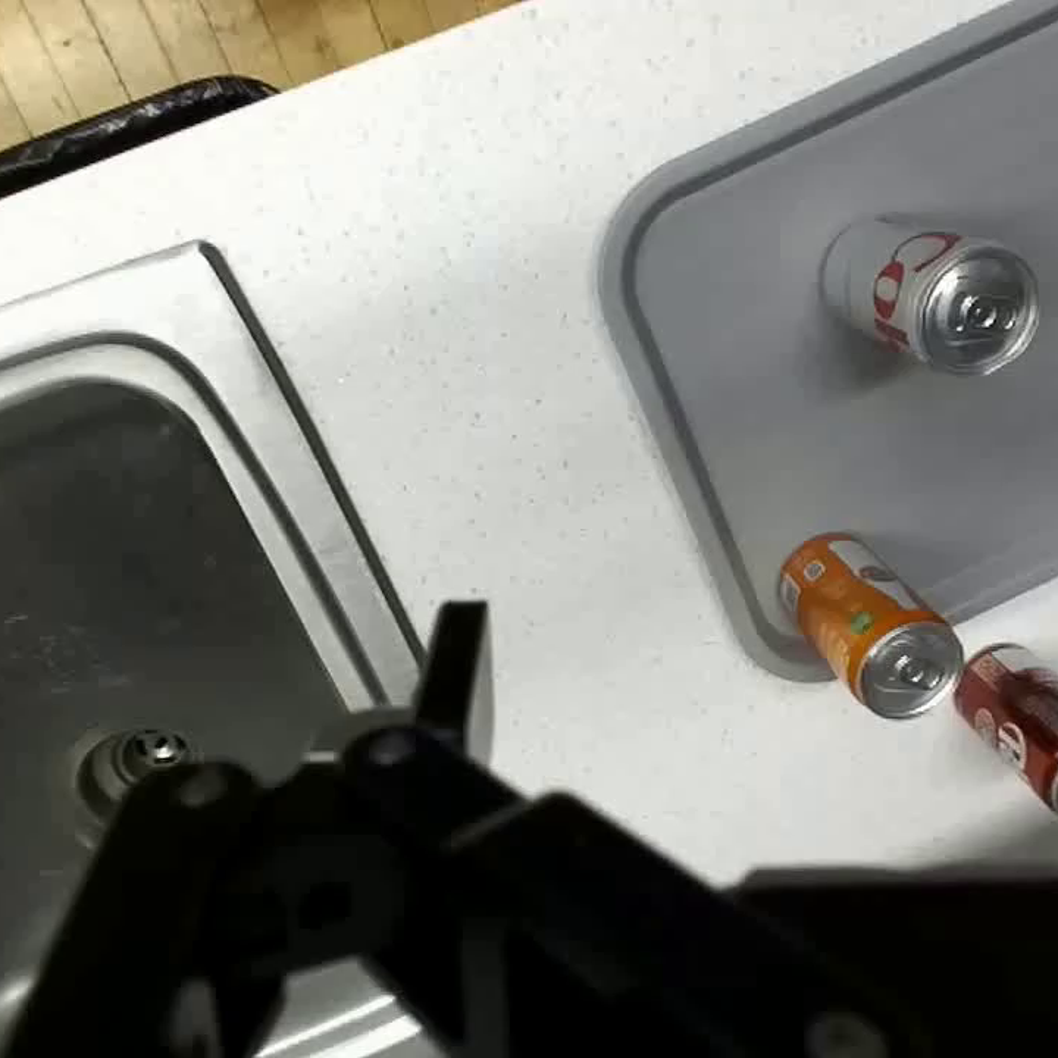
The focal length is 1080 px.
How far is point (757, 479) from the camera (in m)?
0.571
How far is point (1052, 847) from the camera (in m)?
0.727
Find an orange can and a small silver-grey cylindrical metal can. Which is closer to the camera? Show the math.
Orange can: pixel (879, 634), depth ≈ 50.9 cm
Small silver-grey cylindrical metal can: pixel (930, 288), depth ≈ 44.6 cm
Compare the depths: 44.6 < 50.9
Closer to the camera: small silver-grey cylindrical metal can
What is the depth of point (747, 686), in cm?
62.3
